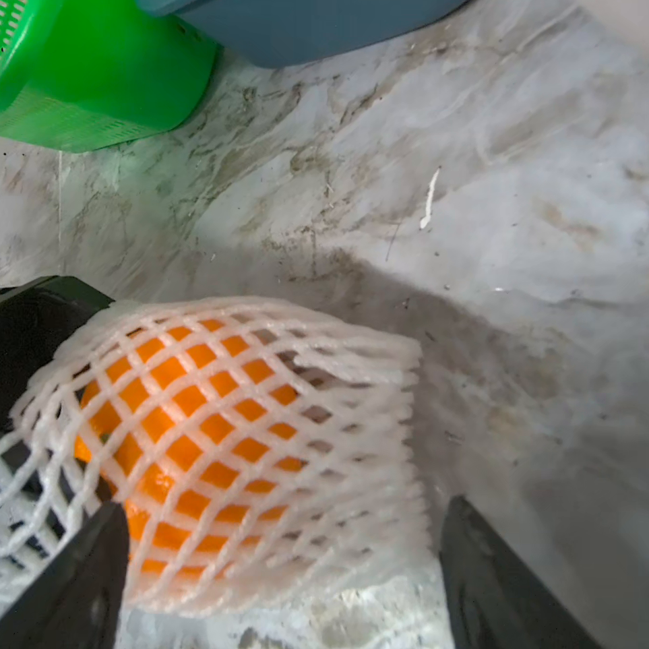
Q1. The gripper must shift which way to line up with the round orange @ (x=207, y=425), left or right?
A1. left

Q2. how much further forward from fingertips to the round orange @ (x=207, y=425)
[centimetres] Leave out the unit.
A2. 1.7

